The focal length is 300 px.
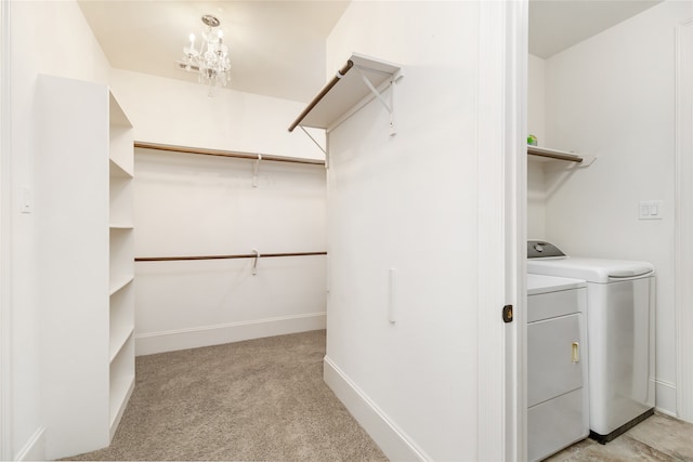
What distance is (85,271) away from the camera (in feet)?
5.03

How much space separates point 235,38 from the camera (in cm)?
225

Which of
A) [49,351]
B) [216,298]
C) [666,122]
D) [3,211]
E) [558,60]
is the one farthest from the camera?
[216,298]

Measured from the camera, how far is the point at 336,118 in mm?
2029

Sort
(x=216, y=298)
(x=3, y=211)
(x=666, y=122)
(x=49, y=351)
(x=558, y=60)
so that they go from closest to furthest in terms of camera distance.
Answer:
(x=3, y=211) < (x=49, y=351) < (x=666, y=122) < (x=558, y=60) < (x=216, y=298)

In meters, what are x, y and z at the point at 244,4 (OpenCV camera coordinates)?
(-0.65, -1.44, 1.92)

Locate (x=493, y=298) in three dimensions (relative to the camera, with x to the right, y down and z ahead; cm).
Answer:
(47, 21, 97)

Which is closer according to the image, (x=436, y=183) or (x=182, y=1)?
(x=436, y=183)

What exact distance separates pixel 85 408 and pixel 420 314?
173 centimetres

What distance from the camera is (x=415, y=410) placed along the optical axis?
1.32 m

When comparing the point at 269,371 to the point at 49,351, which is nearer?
the point at 49,351

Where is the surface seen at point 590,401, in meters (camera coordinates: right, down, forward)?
(1.27, 0.89, 1.57)

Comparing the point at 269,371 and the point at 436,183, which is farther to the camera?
the point at 269,371

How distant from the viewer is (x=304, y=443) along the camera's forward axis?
157 centimetres

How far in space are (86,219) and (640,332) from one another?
3.08m

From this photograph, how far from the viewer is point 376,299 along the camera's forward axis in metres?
1.64

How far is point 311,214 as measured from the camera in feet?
11.1

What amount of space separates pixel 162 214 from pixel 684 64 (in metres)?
3.94

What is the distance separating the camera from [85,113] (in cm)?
154

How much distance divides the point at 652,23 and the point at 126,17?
3.45 metres

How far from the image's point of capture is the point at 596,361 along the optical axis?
154 centimetres

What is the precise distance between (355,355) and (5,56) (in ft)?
7.02

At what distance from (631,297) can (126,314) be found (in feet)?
10.4
